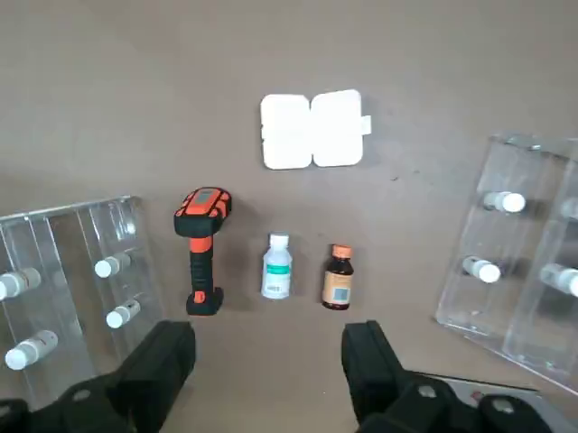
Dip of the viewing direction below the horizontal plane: 82°
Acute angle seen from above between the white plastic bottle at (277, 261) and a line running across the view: 85°
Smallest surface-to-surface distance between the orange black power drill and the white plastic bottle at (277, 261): 6 centimeters
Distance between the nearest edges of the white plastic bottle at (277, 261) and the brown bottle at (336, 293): 5 centimeters
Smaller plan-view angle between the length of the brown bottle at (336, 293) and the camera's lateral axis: 85°
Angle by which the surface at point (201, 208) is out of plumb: 20°
